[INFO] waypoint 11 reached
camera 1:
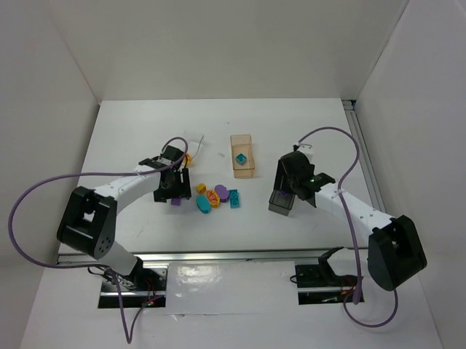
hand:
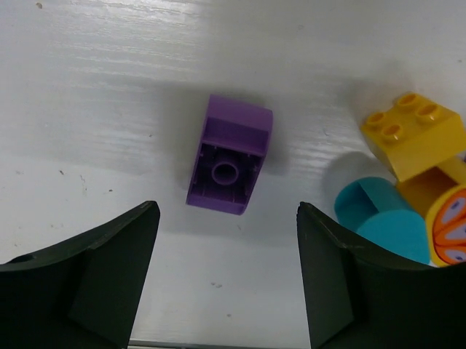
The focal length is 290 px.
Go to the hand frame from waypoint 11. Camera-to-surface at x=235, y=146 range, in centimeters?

13.0 centimeters

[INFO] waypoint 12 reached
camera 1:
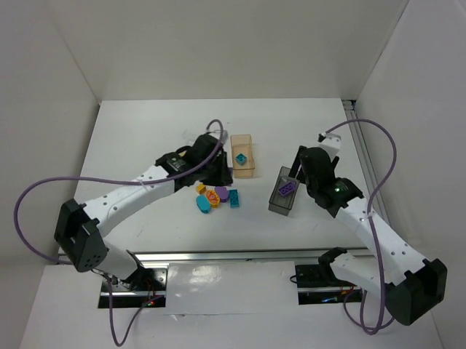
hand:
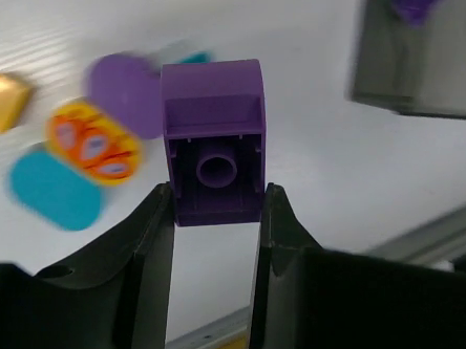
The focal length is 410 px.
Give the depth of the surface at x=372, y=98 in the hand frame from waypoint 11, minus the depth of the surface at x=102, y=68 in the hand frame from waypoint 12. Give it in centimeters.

-10.3 centimeters

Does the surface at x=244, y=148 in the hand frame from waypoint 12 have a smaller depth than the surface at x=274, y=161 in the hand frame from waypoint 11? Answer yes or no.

yes

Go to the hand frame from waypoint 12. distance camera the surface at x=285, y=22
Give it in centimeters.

30.5 centimeters

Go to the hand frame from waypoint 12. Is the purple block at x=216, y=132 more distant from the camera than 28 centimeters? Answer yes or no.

no

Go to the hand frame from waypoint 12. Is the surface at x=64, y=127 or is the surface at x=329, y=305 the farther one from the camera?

the surface at x=64, y=127

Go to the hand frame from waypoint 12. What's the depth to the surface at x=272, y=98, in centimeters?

31.8 centimeters

